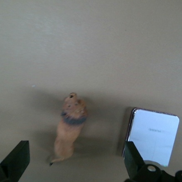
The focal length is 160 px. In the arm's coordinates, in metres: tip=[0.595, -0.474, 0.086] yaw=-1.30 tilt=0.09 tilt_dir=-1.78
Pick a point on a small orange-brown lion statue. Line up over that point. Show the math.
Small orange-brown lion statue: at (70, 127)
Spot straight below the gripper: (76, 127)
Error right in the picture ≈ -0.008 m
Error up in the picture ≈ 0.000 m
Picture right, in the arm's axes = (cos(yaw), sin(yaw)) = (cos(-1.30), sin(-1.30)) = (0.267, -0.964)
Picture up, in the arm's axes = (-sin(yaw), cos(yaw)) = (0.964, 0.267)
Move = error right × picture right + error up × picture up = -0.008 × (0.267, -0.964) + 0.000 × (0.964, 0.267) = (-0.002, 0.008) m
Target = tip + move = (0.595, -0.474) + (-0.002, 0.008) = (0.593, -0.466) m
Length of the move = √((-0.002)² + 0.008²) = 0.008 m
Already lined up (within 0.02 m)? 0.008 < 0.02, so yes
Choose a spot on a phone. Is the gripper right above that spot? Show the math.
Phone: at (154, 136)
Spot straight below the gripper: (76, 127)
Error right in the picture ≈ 0.119 m
Error up in the picture ≈ -0.033 m
Picture right, in the arm's axes = (cos(yaw), sin(yaw)) = (cos(-1.30), sin(-1.30)) = (0.267, -0.964)
Picture up, in the arm's axes = (-sin(yaw), cos(yaw)) = (0.964, 0.267)
Move = error right × picture right + error up × picture up = 0.119 × (0.267, -0.964) + (-0.033) × (0.964, 0.267) = (0.000, -0.124) m
Target = tip + move = (0.595, -0.474) + (0.000, -0.124) = (0.595, -0.598) m
Length of the move = √(0.000² + (-0.124)²) = 0.124 m
Lined up (within 0.02 m)? 0.124 ≥ 0.02, so no
